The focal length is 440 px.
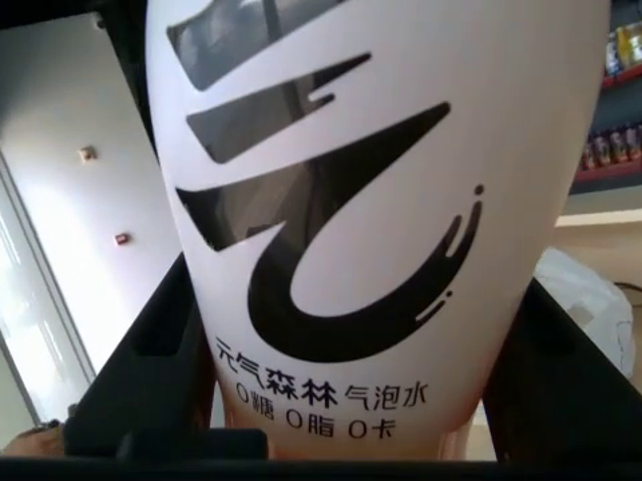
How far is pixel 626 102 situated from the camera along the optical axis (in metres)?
2.097

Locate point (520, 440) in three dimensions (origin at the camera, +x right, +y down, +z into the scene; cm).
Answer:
(3.5, 3.5, 7.7)

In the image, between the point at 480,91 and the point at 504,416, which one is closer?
the point at 480,91

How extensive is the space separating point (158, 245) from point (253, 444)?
367.1 cm

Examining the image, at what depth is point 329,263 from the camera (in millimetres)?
61

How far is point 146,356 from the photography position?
3.00 inches

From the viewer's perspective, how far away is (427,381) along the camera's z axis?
0.239 feet

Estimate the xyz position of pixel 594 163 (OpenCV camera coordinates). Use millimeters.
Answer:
(1342, -377, 2143)

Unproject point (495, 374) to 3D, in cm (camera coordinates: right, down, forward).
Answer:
(3.5, 2.7, 8.8)

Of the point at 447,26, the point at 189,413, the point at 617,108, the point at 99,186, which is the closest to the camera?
the point at 447,26

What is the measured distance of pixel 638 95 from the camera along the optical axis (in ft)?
6.699

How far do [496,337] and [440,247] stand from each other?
2.7 cm

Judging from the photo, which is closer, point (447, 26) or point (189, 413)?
point (447, 26)

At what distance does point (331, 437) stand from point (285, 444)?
0.010m

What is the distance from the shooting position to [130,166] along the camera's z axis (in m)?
3.416

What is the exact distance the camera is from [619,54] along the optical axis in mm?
1836

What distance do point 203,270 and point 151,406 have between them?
0.023 metres

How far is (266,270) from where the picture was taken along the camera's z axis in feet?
0.206

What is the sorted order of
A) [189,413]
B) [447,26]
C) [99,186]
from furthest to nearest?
1. [99,186]
2. [189,413]
3. [447,26]

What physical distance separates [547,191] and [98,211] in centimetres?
372.6

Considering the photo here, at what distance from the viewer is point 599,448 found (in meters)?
0.064

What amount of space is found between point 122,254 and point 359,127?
145.69 inches

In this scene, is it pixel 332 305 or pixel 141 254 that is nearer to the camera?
pixel 332 305
